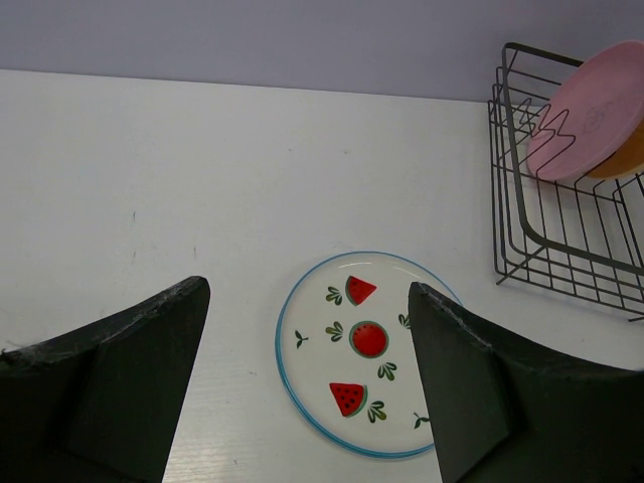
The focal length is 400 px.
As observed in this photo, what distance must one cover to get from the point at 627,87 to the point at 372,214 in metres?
0.345

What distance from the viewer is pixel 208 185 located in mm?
501

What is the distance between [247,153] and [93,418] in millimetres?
497

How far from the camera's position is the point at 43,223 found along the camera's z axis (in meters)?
0.432

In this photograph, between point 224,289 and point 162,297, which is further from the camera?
point 224,289

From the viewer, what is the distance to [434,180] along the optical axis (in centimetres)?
57.3

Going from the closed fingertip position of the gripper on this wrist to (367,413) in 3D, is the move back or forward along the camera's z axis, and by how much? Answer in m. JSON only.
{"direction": "forward", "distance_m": 0.214}

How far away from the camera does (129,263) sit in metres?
0.422

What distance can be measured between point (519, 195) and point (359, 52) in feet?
1.056

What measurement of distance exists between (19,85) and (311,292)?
0.511m

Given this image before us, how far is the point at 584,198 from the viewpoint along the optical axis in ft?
1.976

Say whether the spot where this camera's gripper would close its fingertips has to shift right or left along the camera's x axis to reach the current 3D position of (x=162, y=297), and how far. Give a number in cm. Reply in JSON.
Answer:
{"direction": "left", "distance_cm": 4.3}

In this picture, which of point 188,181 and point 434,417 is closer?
point 434,417

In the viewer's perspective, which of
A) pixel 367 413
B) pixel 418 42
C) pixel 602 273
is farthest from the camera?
pixel 418 42

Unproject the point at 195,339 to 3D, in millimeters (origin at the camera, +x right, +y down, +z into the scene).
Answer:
(-44, 33, 138)

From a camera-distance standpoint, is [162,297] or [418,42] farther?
[418,42]

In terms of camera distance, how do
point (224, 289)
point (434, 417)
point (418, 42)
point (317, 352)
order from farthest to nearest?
1. point (418, 42)
2. point (224, 289)
3. point (317, 352)
4. point (434, 417)

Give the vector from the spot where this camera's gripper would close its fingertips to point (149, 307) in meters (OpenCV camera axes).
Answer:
(-0.042, 0.001, -0.040)

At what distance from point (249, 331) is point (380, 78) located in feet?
1.544

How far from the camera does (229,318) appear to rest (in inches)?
15.99

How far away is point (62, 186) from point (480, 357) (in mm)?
519

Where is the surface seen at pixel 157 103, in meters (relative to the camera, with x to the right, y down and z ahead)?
(-0.240, -0.207, 0.572)

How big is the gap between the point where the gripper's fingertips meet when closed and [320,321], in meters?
0.264

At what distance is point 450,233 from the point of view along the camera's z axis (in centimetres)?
52.1

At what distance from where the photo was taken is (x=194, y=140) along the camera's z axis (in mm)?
541

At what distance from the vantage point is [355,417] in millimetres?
360

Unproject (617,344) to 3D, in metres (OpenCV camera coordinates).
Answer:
(0.353, 0.119, 0.467)
